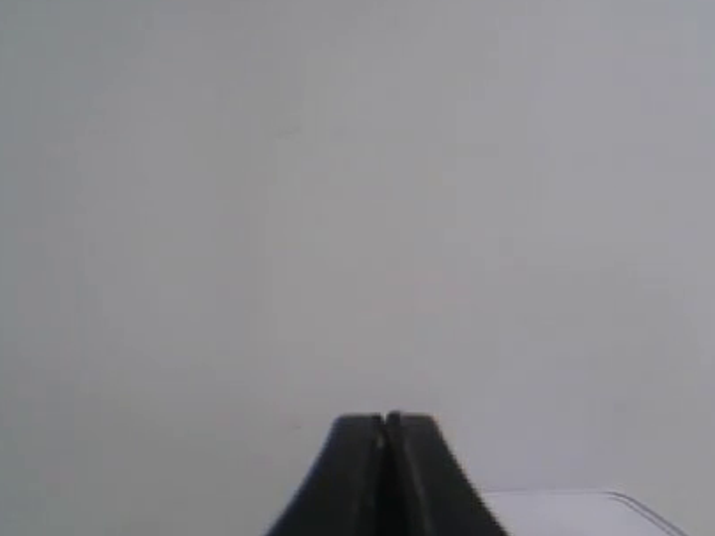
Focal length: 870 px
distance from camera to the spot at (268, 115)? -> ~640 millimetres
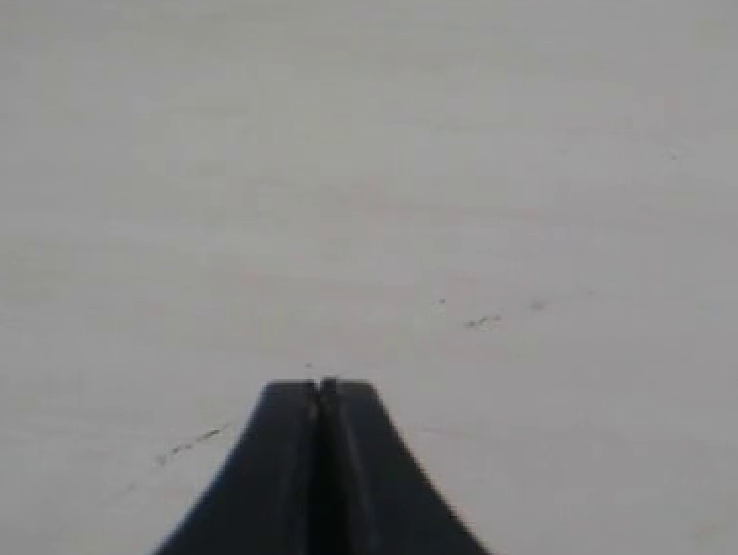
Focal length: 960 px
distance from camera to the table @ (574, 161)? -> ~465 millimetres
